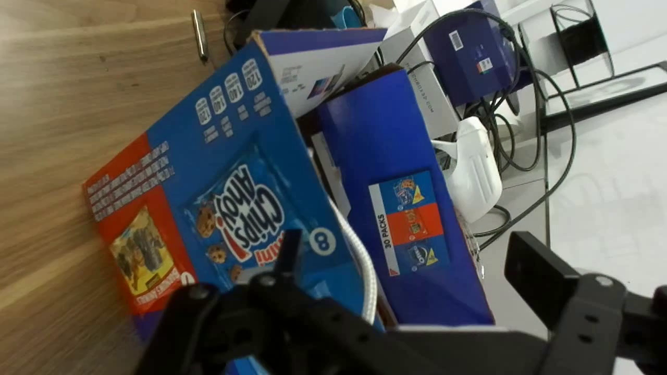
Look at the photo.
Input: How far is the white bottle near (473, 171) from me, looking through this camera?
Output: around 356 mm
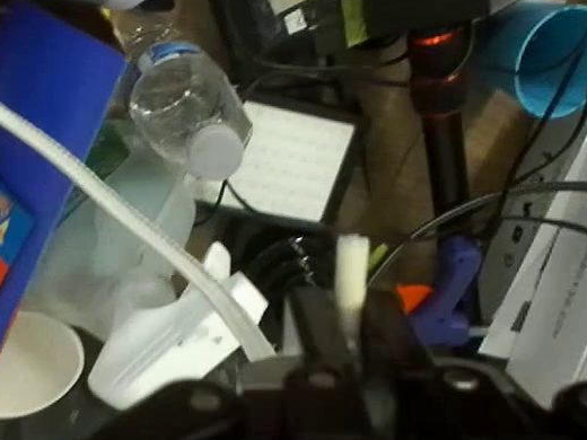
Input: How far is the point at (97, 275) from me, looking through this camera?
Output: around 442 mm
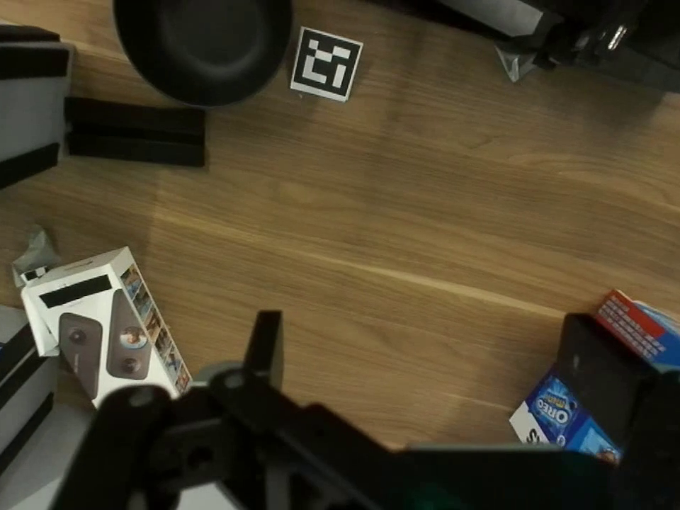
Input: How far is the visible tabletop near (409, 197) from me, looking through this camera?
Output: around 632 mm
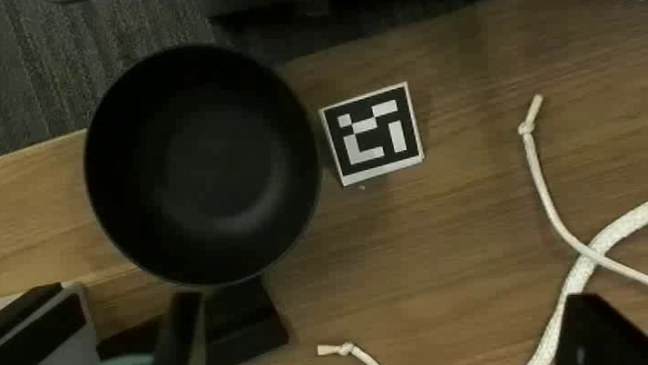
Input: How far is the point at (249, 270) from me, looking through this camera?
Output: around 475 mm
